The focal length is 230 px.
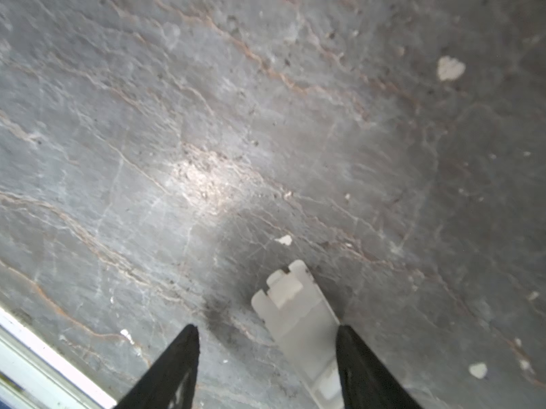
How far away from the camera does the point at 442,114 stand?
73mm

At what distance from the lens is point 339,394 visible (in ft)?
0.33

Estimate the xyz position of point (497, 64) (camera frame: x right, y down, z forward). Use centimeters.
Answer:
(6.5, -3.8, 6.8)

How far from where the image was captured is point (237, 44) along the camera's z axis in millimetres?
72

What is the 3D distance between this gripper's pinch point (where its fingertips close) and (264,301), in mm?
13

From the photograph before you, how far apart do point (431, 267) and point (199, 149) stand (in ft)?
0.31

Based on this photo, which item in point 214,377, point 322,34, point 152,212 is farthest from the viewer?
point 214,377

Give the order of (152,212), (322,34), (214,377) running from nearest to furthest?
1. (322,34)
2. (152,212)
3. (214,377)

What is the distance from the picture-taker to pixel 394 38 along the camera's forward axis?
6.8 cm

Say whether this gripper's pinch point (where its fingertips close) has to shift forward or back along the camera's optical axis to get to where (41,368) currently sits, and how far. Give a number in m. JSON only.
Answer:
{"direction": "forward", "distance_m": 0.028}

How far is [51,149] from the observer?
0.283 ft

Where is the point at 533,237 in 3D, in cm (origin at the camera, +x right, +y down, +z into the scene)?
(9.0, 1.1, 8.1)

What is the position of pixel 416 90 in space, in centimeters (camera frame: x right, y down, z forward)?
(4.4, -3.3, 7.2)

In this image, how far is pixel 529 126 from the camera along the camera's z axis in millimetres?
72

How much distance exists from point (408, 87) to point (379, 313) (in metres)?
0.08

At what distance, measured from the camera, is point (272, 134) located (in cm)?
7.9

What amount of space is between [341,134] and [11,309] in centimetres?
17.3

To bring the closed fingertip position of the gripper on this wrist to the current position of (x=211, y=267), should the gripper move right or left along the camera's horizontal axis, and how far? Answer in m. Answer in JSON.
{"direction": "left", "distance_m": 0.023}

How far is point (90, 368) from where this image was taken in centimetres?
11.8

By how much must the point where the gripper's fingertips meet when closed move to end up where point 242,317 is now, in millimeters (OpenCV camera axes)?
(-11, -4, 7)

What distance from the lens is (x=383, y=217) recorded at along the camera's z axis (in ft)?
0.27

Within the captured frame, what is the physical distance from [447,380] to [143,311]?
13.9 cm

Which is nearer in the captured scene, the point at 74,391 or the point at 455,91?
the point at 455,91

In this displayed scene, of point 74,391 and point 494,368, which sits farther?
point 74,391

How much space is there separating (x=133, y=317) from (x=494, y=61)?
0.16m
